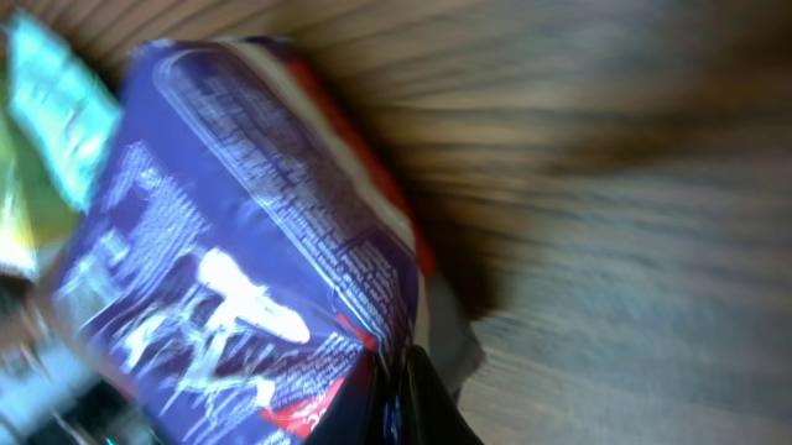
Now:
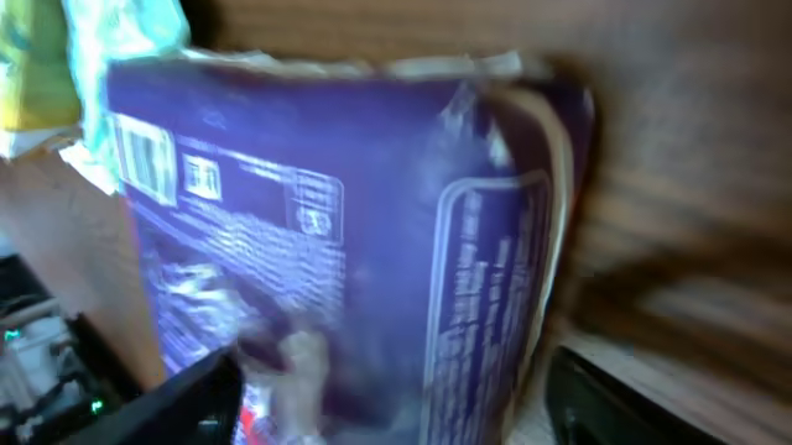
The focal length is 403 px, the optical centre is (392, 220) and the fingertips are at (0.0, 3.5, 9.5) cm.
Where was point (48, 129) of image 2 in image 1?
[60, 236]
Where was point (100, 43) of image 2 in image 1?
[63, 150]
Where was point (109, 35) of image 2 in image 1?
[66, 144]
